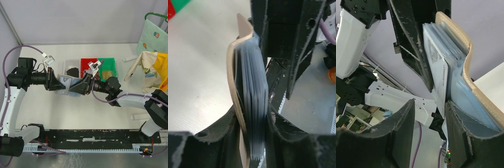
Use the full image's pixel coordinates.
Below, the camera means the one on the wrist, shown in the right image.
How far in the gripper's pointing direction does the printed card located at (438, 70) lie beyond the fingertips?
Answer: 0.5 inches
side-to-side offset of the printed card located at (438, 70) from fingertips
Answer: 0.3 inches right
